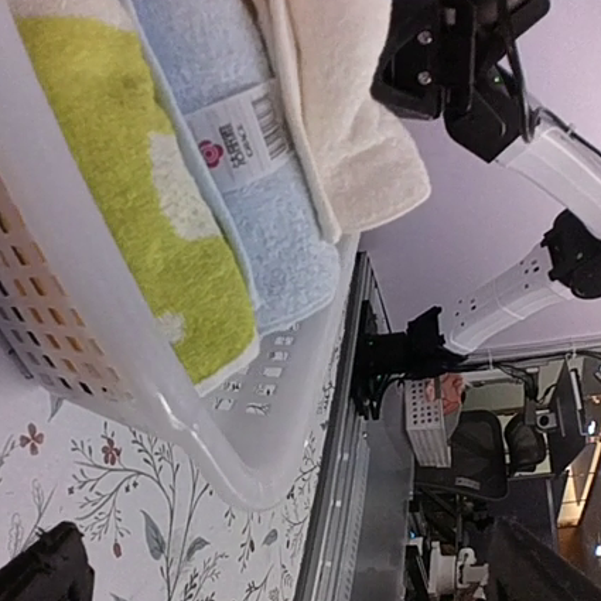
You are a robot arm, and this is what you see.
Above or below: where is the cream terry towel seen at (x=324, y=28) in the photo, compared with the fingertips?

Above.

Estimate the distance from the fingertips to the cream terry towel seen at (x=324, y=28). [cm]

16.0 centimeters.

